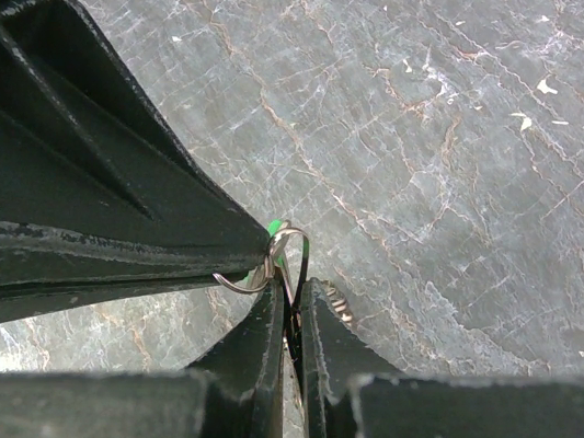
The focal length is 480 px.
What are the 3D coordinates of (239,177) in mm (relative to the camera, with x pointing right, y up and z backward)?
(-30, 23, -274)

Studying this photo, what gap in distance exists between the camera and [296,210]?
0.262 m

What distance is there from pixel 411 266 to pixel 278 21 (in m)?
0.177

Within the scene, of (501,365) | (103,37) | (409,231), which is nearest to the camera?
(103,37)

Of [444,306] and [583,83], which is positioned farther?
[583,83]

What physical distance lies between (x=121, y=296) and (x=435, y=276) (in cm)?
17.2

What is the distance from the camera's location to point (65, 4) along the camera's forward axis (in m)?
0.102

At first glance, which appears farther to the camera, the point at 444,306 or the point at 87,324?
the point at 87,324

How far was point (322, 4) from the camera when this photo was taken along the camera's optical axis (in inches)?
11.93

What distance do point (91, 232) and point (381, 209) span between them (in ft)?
0.601

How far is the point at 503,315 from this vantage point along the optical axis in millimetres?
227

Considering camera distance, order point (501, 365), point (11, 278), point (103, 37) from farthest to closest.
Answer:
point (501, 365) > point (103, 37) > point (11, 278)

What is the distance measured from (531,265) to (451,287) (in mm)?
41

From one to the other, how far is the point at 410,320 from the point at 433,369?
0.026 metres

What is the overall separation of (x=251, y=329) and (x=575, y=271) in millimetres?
196

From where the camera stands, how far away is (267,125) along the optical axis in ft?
0.924

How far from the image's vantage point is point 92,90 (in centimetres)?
11.2

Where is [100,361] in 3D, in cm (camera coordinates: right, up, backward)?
(-10.3, -7.7, -25.3)

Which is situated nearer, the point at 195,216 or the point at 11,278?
the point at 11,278

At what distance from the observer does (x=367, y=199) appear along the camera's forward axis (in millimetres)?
257

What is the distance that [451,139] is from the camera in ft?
0.854

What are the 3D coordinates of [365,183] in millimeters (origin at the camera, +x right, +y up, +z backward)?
(40, 19, -260)

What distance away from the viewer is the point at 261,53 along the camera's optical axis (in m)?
0.299
